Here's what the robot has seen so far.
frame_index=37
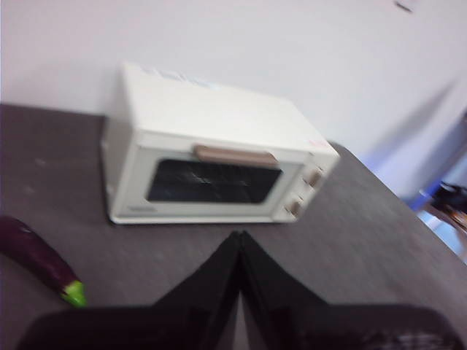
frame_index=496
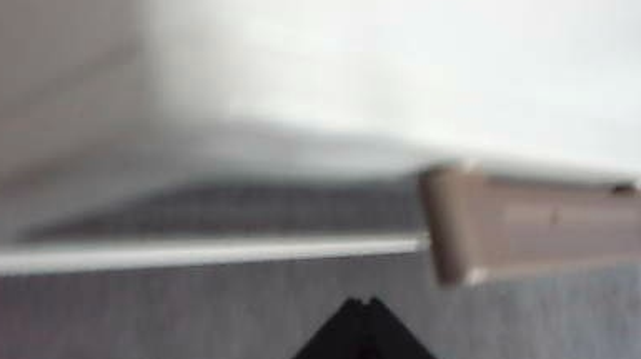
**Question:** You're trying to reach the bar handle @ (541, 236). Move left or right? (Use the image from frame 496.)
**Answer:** right

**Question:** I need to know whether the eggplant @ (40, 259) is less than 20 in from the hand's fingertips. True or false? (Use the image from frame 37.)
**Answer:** true

